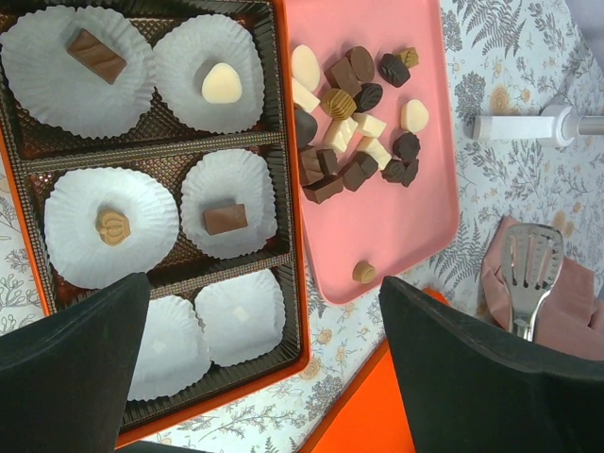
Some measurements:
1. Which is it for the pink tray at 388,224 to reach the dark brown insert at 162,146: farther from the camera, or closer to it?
closer
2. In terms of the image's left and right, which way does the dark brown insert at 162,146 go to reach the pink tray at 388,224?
right
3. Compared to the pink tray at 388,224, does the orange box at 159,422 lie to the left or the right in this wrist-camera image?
left
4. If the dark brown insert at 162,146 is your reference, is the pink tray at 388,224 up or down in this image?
down
